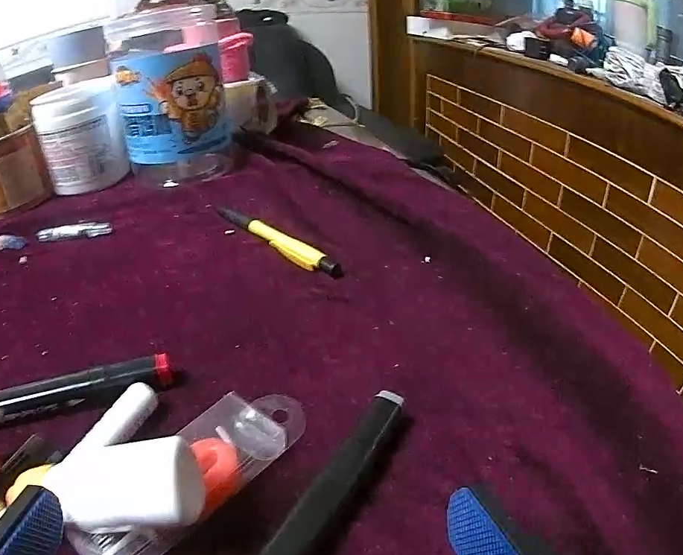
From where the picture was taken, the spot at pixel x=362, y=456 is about 6 inches away.
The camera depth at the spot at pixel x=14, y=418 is 7 inches.
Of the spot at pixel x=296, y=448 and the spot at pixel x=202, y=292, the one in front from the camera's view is the spot at pixel x=296, y=448.
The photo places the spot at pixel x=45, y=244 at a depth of 12 inches.
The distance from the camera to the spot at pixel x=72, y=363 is 8 inches.
